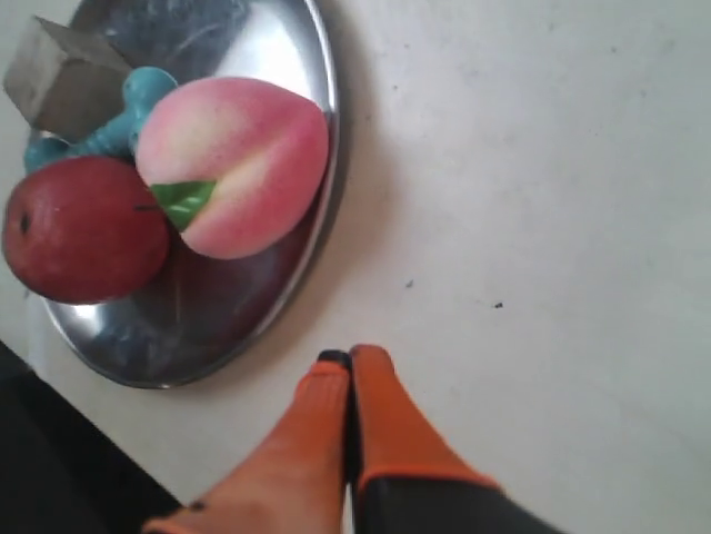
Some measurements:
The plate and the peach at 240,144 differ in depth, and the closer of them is the peach.
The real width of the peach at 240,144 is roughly 7.1 cm.
